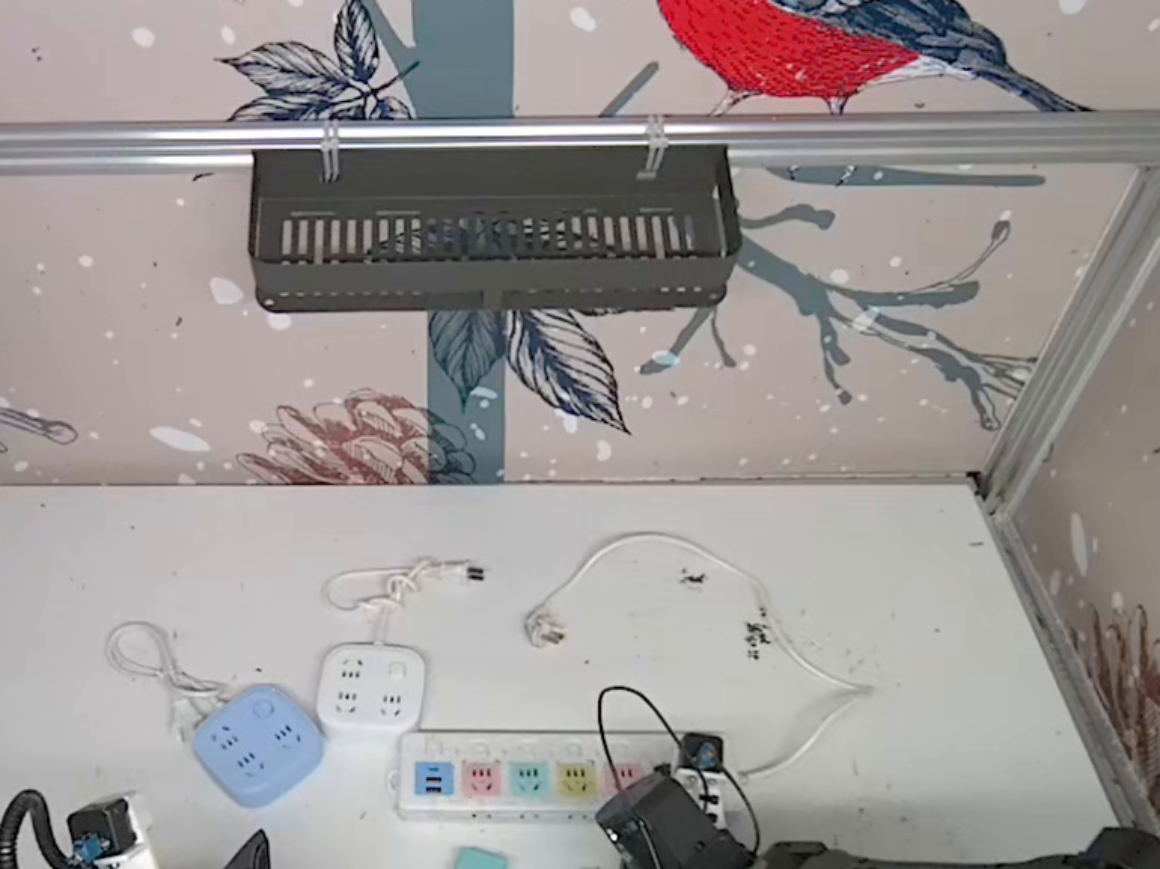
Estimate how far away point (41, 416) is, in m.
1.208
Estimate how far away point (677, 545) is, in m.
1.160
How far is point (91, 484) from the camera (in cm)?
126.3
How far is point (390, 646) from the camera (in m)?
1.080
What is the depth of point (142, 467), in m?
1.262
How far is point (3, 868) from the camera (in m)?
0.561
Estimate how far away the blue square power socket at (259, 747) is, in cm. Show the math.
True span ≈ 10.4 cm
Opposite edges: (218, 788), (300, 706)
Span in pixels = sqrt((300 - 218)^2 + (788 - 706)^2) = 116 px
Focal length ≈ 1100 px
Depth = focal length * true span / span in pixels = 1100 * 10.4 / 116 = 98.6 cm
